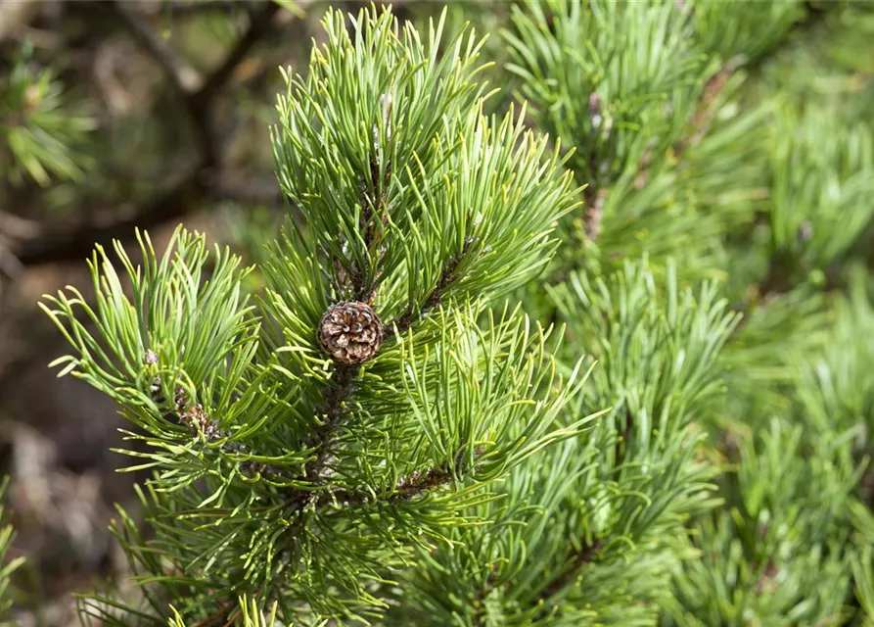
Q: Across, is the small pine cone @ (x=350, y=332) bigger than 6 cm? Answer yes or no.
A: no
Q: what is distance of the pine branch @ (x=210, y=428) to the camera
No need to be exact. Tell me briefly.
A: The depth of the pine branch @ (x=210, y=428) is 51 cm.
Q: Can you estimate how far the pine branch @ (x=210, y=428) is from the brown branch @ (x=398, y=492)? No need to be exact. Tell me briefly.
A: From the brown branch @ (x=398, y=492) to the pine branch @ (x=210, y=428) it is 8 cm.
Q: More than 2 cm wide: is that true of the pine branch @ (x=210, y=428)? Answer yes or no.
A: no
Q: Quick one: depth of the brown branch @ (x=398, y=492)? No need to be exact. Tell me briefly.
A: The brown branch @ (x=398, y=492) lies at roughly 53 cm from the camera.
